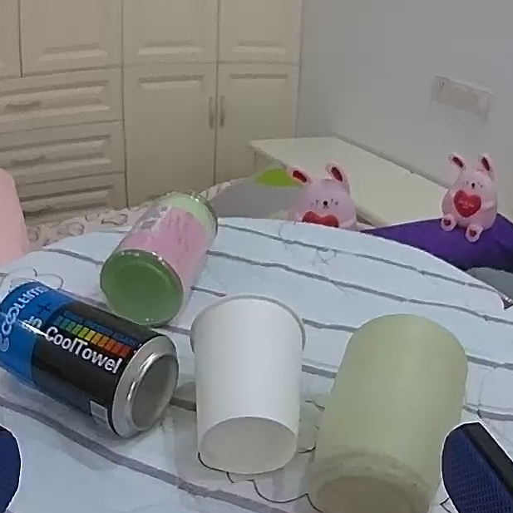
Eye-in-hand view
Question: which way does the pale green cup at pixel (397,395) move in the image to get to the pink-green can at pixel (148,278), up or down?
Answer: up

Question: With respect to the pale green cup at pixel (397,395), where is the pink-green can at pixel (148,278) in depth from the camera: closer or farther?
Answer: farther

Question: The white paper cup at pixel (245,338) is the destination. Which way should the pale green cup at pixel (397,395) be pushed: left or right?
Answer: left

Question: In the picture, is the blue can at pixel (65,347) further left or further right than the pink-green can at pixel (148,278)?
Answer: left

